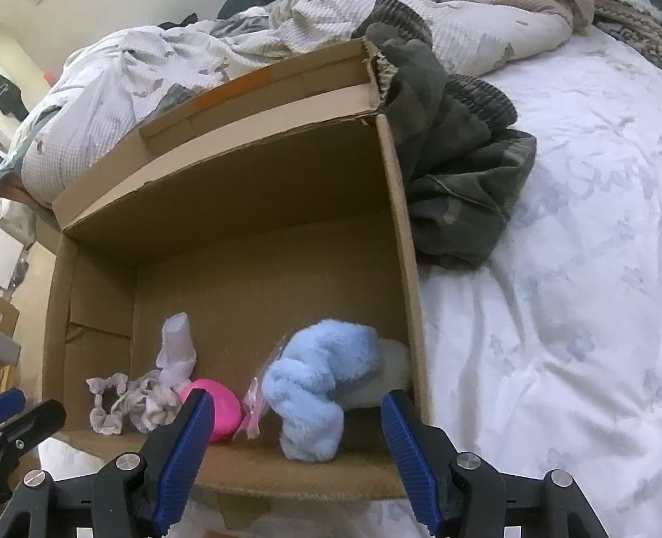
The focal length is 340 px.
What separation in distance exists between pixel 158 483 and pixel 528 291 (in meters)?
0.253

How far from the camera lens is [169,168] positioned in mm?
214

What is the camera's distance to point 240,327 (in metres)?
0.262

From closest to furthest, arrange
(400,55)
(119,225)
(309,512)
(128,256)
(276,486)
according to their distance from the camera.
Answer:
(276,486) < (309,512) < (400,55) < (119,225) < (128,256)

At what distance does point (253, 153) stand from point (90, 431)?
0.265 metres

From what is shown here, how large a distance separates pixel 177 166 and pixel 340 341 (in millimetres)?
157

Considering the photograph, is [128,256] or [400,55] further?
[128,256]

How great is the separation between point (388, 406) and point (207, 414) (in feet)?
0.203

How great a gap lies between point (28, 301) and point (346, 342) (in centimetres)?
233.5

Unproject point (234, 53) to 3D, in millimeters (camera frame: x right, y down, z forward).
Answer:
(-163, -401, 504)

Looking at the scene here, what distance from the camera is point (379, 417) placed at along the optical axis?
0.674 feet

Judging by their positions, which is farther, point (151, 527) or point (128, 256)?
point (128, 256)

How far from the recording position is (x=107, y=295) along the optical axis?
0.905 feet

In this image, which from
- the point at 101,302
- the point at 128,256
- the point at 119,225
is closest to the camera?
the point at 119,225

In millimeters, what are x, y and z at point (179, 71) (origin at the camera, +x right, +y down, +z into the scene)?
(-273, -389, 517)

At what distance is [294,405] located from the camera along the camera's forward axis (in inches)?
6.33

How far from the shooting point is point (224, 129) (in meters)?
0.290

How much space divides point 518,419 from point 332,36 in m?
0.431

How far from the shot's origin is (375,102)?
0.169m

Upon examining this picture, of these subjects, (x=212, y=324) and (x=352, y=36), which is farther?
(x=352, y=36)

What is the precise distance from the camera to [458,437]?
0.183 meters

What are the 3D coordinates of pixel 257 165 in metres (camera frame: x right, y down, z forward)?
(-0.044, -0.065, 0.199)

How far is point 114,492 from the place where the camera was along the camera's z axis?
2.03 inches
